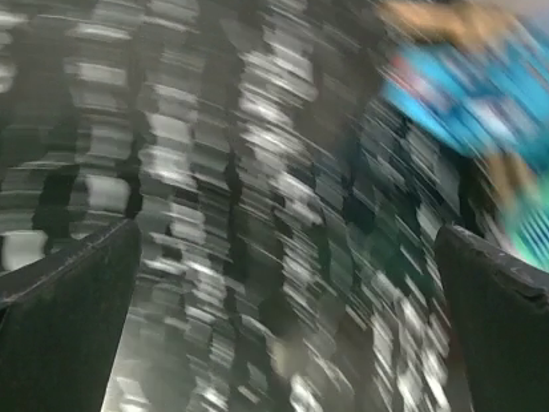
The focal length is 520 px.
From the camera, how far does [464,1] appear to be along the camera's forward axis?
2.359 feet

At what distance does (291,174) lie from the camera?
519mm

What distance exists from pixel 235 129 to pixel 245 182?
2.04 inches

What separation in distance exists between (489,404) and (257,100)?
43.0 centimetres

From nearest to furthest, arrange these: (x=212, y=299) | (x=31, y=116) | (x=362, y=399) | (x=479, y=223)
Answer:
1. (x=31, y=116)
2. (x=212, y=299)
3. (x=362, y=399)
4. (x=479, y=223)

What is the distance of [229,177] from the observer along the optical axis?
48.2 cm

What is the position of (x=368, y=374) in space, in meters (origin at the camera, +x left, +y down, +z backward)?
(-0.096, 0.169, -0.531)

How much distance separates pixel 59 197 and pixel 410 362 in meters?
0.389

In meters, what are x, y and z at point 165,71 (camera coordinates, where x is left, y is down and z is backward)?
(0.098, -0.122, -0.465)

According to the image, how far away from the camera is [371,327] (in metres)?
0.542

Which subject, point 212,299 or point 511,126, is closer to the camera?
point 212,299

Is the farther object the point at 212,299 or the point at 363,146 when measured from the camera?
the point at 363,146

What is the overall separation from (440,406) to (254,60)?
1.383ft

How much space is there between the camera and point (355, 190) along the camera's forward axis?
558 mm

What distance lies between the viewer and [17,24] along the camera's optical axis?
1.333 ft

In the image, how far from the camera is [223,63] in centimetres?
49.8

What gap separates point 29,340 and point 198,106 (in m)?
0.406

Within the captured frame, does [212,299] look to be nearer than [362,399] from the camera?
Yes

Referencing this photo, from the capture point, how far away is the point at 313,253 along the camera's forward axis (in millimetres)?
518

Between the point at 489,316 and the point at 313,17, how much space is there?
1.678ft

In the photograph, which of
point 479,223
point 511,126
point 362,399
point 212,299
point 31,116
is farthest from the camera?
point 479,223

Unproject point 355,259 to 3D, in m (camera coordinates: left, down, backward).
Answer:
(-0.085, 0.056, -0.544)

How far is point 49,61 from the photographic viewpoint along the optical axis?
41.5 cm
